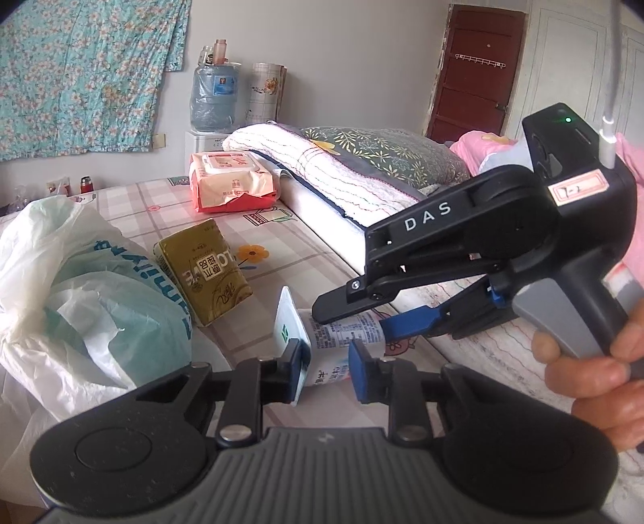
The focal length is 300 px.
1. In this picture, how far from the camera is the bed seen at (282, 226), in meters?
I'd say 0.389 m.
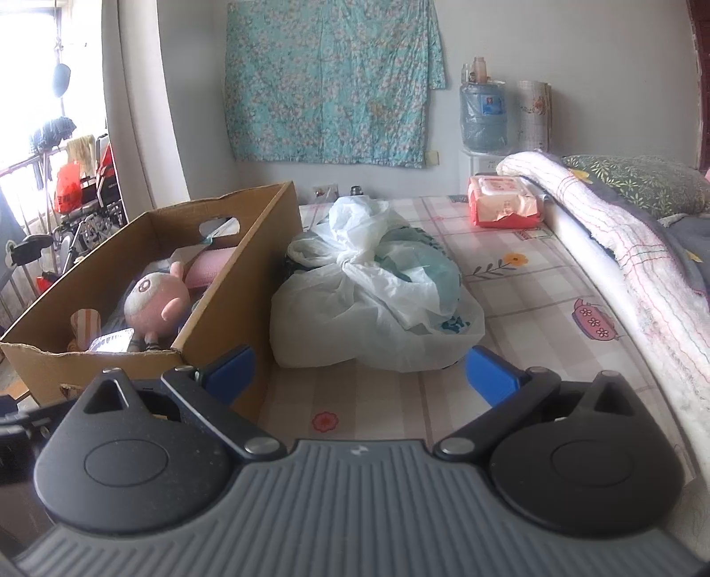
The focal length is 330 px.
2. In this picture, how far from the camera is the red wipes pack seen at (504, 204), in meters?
I'd say 0.519 m.
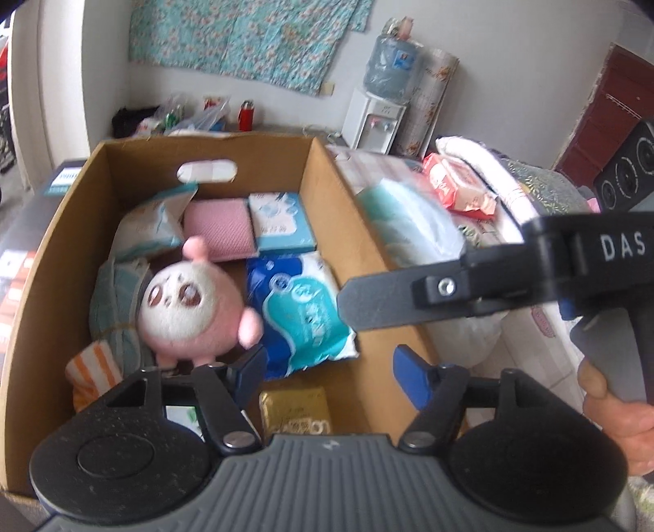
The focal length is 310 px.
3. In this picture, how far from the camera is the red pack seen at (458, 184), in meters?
I'd say 0.564 m.
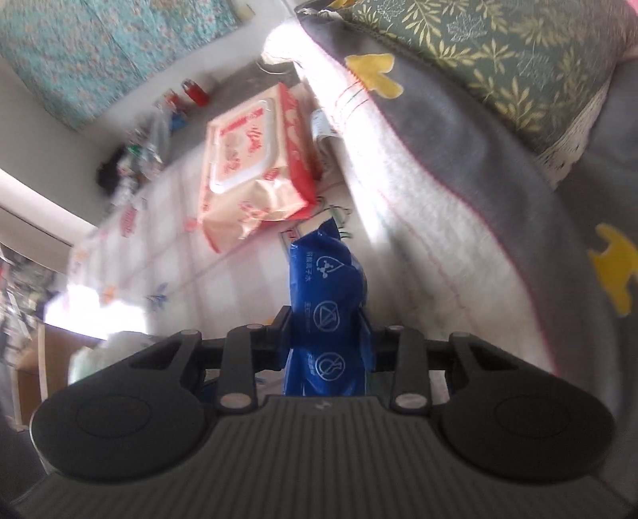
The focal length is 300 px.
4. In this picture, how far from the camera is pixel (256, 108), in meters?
I'd say 0.282 m.
